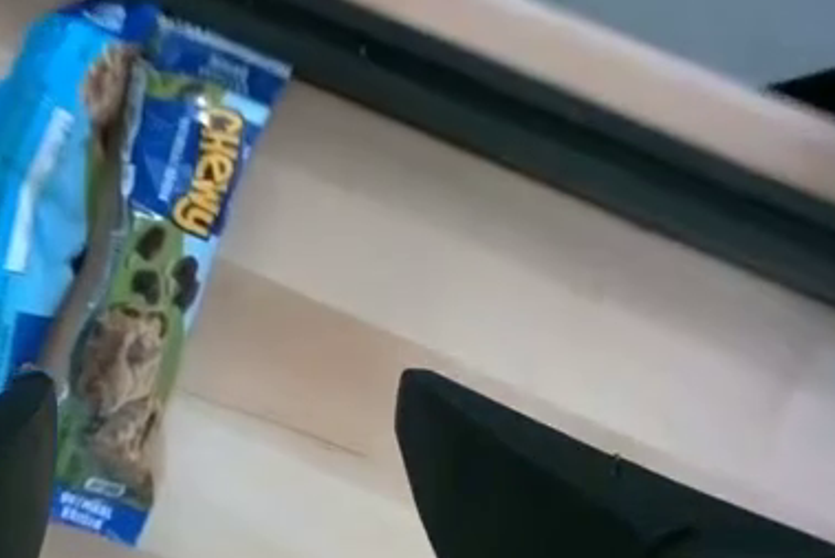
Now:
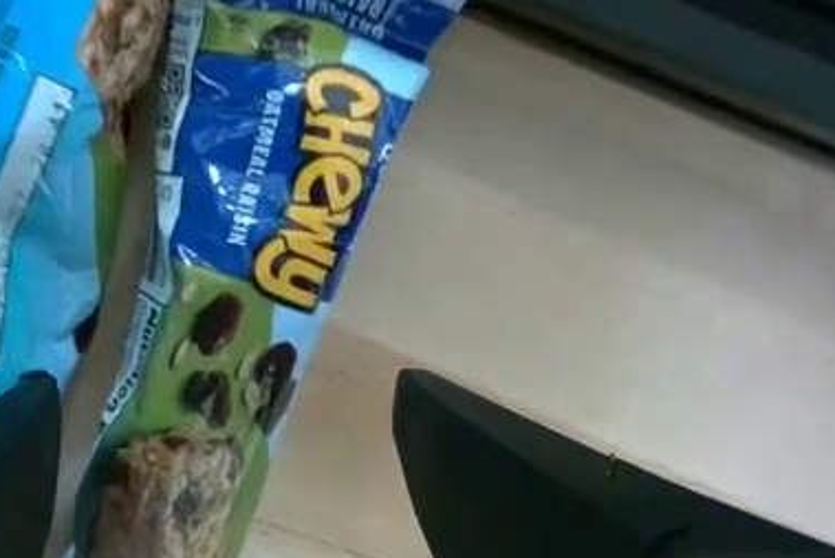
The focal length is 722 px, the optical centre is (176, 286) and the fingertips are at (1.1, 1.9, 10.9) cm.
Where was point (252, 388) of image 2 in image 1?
[172, 282]
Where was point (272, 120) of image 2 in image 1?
[183, 134]
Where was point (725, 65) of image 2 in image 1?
[424, 107]
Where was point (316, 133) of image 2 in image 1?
[207, 141]
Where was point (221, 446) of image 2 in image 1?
[155, 317]
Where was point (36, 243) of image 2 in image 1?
[52, 205]
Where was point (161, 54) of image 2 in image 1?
[124, 97]
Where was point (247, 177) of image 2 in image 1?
[169, 164]
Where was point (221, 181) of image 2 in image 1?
[154, 167]
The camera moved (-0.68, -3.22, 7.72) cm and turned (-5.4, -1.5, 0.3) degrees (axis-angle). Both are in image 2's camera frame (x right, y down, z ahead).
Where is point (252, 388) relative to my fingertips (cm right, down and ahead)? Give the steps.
Match in image 1: (172, 282)
Lens distortion: small
Without the rotation = (172, 282) rotated by (5.4, 1.5, -0.3) degrees = (191, 214)
Parallax in y = 214 - 388 = -174 px
Pixels from centre = 214 - 286 = -72 px
Depth = (focal length · move down - pixels from centre · move ahead) / parallax = (722 · (-3.22) - (-72) · 7.72) / (-174) = (-2324.84 - (-555.84)) / (-174) = -1769 / (-174) = 10.2 cm
Right of the camera = (x - centre x) · depth / focal length = (252 - 176) · 10.2 / 722 = 1.1 cm
Down from the camera = (y - centre y) · depth / focal length = (388 - 286) · 10.2 / 722 = 1.4 cm
Offset = (right, down, depth) - fingertips = (1.1, 1.4, 10.2) - (1.1, 1.9, 10.9) = (0.0, -0.5, -0.7) cm
Between the fingers? yes
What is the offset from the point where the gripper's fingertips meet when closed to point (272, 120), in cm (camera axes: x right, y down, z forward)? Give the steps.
Match in image 1: (183, 134)
Lens distortion: small
Without the rotation = (183, 134) rotated by (5.4, 1.5, -0.3) degrees = (201, 61)
Parallax in x = 201 - 272 = -71 px
Pixels from centre = 201 - 176 = 25 px
Depth = (focal length · move right - pixels from centre · move ahead) / parallax = (722 · (-0.68) - 25 · 7.72) / (-71) = (-490.96 - 193) / (-71) = -683.96 / (-71) = 9.6 cm
Right of the camera = (x - centre x) · depth / focal length = (272 - 176) · 9.6 / 722 = 1.3 cm
Down from the camera = (y - centre y) · depth / focal length = (120 - 286) · 9.6 / 722 = -2.2 cm
Offset = (right, down, depth) - fingertips = (1.3, -2.2, 9.6) - (1.1, 1.9, 10.9) = (0.2, -4.1, -1.3) cm
Between the fingers? no
